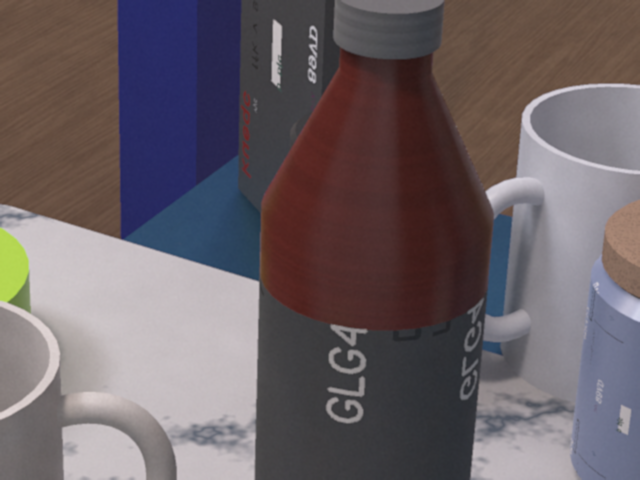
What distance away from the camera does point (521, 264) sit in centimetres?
71.7

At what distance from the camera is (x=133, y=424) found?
22.25 inches

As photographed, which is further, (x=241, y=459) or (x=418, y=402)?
(x=241, y=459)

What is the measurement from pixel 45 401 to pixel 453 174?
0.478ft

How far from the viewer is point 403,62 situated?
1.613 ft

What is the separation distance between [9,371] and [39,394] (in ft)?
0.195

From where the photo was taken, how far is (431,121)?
19.68 inches

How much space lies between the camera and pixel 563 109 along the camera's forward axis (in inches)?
29.12

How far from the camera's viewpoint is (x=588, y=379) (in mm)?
644

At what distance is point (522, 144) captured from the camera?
2.316 ft

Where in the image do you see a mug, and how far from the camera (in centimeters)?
[562,224], 68.9 centimeters

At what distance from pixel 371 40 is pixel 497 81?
224.7 centimetres

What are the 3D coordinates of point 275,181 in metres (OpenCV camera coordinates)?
(-0.013, -0.017, 0.521)

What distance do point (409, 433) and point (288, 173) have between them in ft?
0.273

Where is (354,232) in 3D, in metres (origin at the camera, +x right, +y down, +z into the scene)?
(0.009, -0.002, 0.496)

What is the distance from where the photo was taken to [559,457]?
2.238 feet

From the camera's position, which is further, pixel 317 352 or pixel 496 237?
pixel 496 237

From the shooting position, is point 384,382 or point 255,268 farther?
point 255,268
